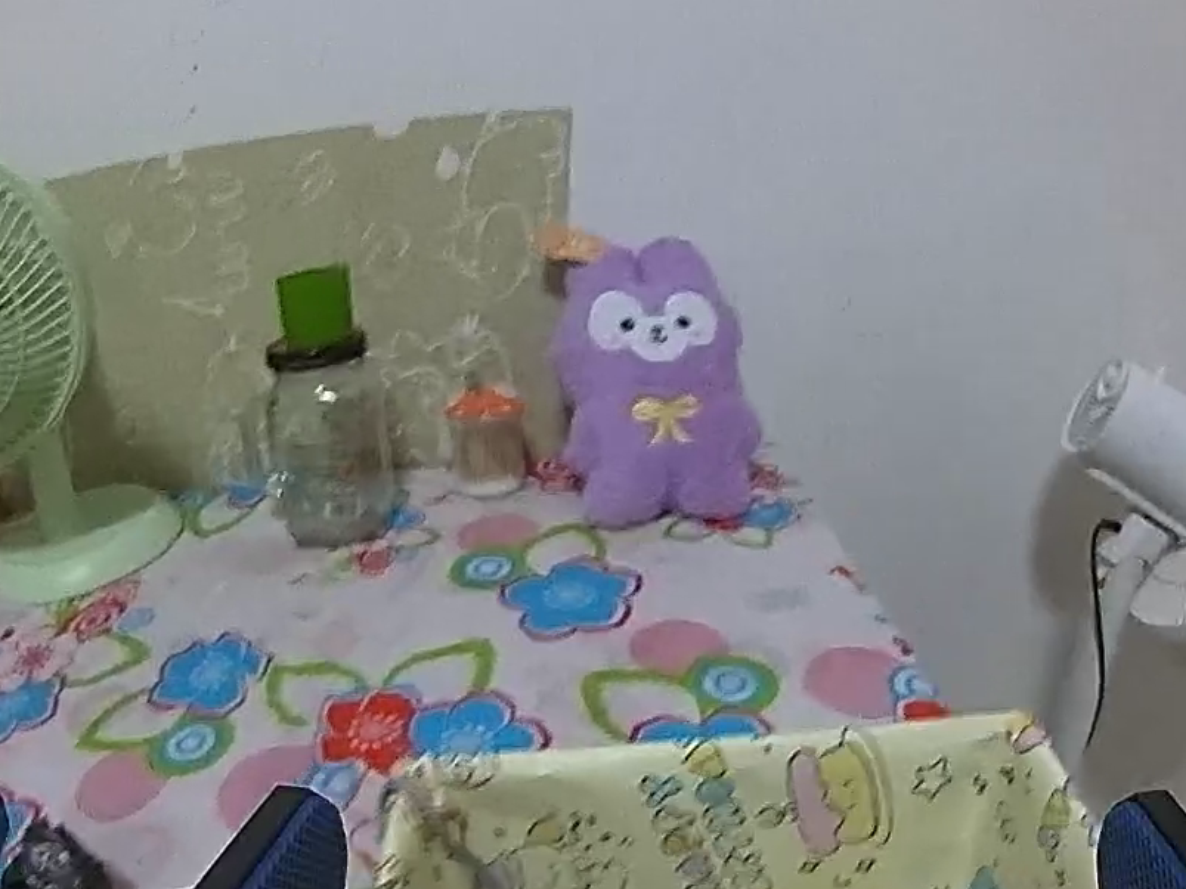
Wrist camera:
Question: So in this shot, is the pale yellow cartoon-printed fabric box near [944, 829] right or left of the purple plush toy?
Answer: Right

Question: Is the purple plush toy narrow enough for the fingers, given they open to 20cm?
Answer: Yes

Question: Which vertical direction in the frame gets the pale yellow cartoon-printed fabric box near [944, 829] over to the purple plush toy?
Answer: Up

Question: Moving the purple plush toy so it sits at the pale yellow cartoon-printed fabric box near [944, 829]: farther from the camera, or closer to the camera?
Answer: Closer

